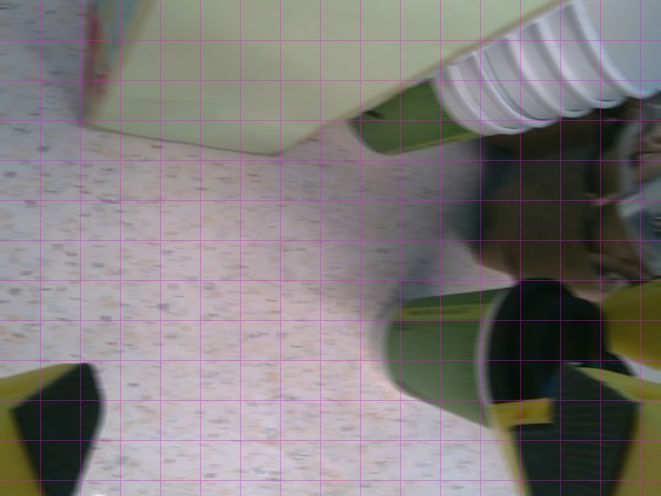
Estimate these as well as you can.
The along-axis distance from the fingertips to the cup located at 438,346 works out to 0.134m.
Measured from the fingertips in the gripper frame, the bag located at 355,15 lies 0.008m right, 0.064m up and 0.081m forward.
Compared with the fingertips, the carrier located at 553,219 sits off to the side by 0.152m right.
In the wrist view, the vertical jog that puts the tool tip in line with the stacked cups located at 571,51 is 0.048m up.
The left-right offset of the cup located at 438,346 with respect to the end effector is 0.064m right.
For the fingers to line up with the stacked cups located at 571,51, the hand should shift 0.098m right.
